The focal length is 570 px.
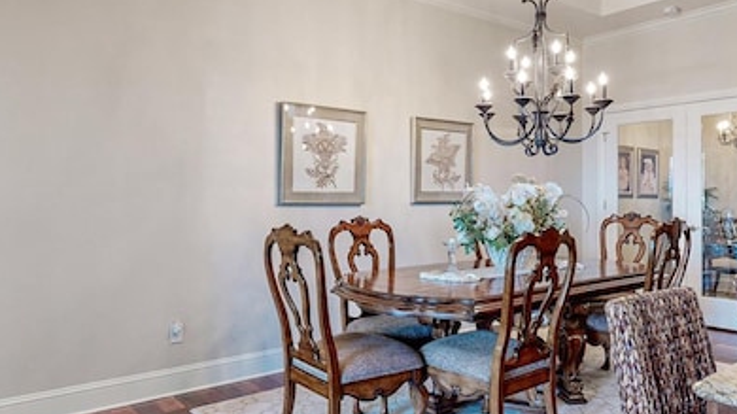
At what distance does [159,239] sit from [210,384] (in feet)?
3.17

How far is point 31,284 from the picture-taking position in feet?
10.0

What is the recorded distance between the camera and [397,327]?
3.09 metres

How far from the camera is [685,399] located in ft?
4.74

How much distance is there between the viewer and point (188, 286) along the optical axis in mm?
3547

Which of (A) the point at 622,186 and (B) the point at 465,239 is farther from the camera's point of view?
(A) the point at 622,186

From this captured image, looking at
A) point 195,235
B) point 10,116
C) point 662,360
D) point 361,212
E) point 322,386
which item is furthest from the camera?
point 361,212

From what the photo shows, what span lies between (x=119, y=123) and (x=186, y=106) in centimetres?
40

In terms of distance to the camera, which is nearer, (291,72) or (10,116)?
(10,116)

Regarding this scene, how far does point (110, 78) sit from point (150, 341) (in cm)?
154

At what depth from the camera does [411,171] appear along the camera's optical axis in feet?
15.1

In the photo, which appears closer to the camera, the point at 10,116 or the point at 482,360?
the point at 482,360

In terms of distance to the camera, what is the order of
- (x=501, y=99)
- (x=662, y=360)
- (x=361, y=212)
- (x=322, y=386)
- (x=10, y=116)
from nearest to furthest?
1. (x=662, y=360)
2. (x=322, y=386)
3. (x=10, y=116)
4. (x=361, y=212)
5. (x=501, y=99)

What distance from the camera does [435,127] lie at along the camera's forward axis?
475 cm

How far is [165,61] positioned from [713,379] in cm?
327

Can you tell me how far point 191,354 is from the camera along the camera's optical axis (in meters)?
3.57

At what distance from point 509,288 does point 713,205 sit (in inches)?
142

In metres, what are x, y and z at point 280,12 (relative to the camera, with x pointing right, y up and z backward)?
(-0.60, 1.34, -3.90)

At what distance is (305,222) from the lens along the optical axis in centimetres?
401

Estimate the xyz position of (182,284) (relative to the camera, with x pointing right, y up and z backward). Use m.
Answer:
(-1.13, -0.47, -3.52)

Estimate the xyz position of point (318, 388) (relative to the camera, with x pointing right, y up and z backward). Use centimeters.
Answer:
(-22, -79, -252)

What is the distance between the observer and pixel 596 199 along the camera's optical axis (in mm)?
5847

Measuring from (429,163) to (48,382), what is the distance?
3.04m
